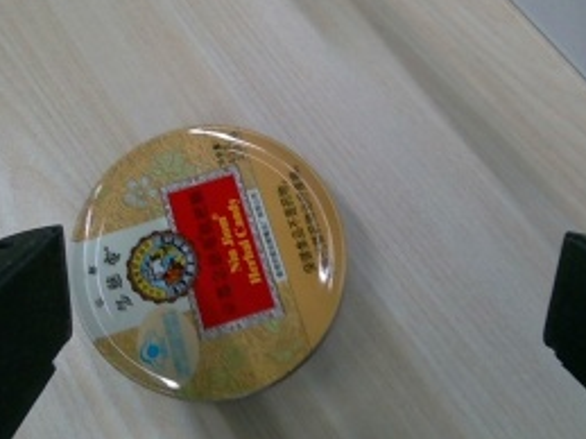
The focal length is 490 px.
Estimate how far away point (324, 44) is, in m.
0.162
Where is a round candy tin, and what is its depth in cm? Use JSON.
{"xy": [209, 259], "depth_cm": 12.0}
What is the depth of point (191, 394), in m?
0.112
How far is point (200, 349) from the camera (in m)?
0.114
